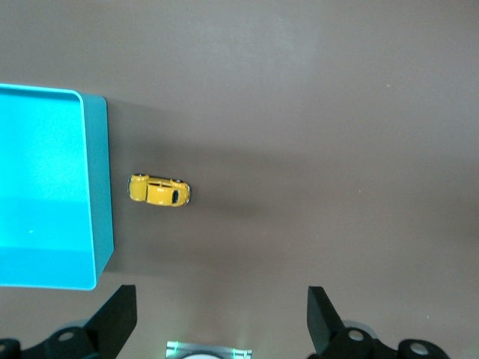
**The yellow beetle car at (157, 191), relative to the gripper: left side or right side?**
Confirmed: left.

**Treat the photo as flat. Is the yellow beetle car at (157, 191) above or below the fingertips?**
In the photo, the yellow beetle car at (157, 191) is above the fingertips.

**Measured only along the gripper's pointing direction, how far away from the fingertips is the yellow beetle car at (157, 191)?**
About 34.3 cm along the axis.

